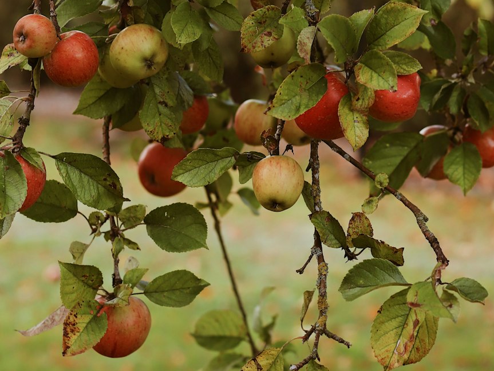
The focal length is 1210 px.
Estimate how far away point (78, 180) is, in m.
1.193
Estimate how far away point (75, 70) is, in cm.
117.5
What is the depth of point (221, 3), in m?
1.285
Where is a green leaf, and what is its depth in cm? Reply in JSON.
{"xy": [402, 333], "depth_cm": 108.2}
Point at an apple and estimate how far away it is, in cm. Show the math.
Position in the image: (325, 112)
Edges: (313, 137), (339, 75)
Size in pixels = sqrt((339 - 313)^2 + (137 - 75)^2) = 67 px
Physical size: about 6.5 cm
Depth = focal length * physical size / size in pixels = 1210 * 6.5 / 67 = 117.4 cm
